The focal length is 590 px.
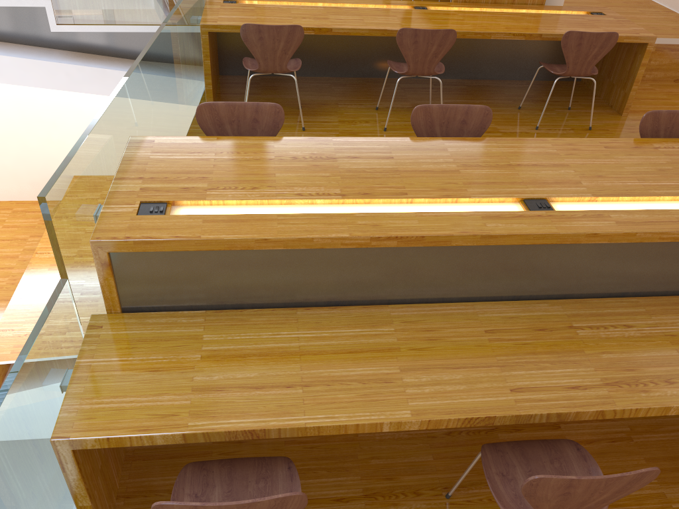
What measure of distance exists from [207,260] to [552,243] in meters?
1.22

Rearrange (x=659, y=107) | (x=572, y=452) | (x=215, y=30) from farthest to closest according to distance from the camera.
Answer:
1. (x=659, y=107)
2. (x=215, y=30)
3. (x=572, y=452)

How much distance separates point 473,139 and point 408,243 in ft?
2.83

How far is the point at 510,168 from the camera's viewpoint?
2440 millimetres

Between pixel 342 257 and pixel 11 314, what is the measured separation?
595 cm

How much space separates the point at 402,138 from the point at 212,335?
1.23 meters

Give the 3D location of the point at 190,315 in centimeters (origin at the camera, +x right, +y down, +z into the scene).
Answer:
(-53, 22, 208)

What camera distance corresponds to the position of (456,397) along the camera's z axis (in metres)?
1.86

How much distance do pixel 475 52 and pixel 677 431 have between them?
3364mm

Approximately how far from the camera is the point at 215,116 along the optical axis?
261 cm

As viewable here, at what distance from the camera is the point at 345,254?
204 centimetres

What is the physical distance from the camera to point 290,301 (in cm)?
215

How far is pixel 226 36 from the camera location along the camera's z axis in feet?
14.9

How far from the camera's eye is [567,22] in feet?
14.2

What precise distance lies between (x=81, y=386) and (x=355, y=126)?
2795 millimetres

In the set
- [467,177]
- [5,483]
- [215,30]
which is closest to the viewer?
[5,483]

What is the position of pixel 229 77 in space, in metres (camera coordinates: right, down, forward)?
(-0.88, -1.41, 4.69)

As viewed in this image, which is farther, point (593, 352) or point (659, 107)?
point (659, 107)

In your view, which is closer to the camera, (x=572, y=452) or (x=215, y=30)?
(x=572, y=452)

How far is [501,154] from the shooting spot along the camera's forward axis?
2.55 metres

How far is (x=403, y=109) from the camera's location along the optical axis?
4.39 meters

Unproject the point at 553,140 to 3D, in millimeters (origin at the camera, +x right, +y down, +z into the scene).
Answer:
(978, -523, 2688)

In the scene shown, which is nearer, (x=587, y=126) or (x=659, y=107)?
(x=587, y=126)
